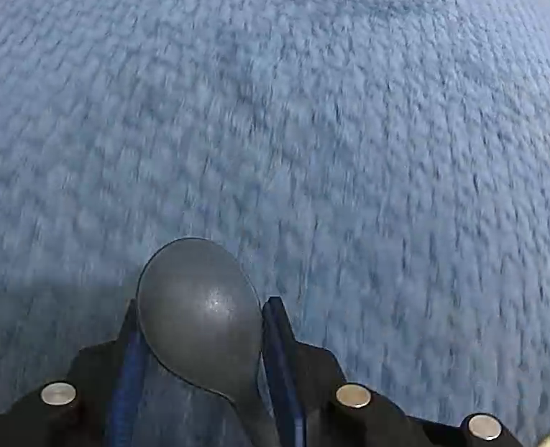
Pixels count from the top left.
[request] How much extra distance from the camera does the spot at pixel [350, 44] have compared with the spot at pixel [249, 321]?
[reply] Around 14.1 centimeters
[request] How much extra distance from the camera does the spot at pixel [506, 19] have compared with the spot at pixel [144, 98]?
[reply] Around 13.9 centimeters
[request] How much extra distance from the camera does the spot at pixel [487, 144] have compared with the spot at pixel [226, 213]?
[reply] Around 5.3 centimeters
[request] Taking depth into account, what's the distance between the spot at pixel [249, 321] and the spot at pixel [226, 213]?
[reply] Around 6.6 centimeters
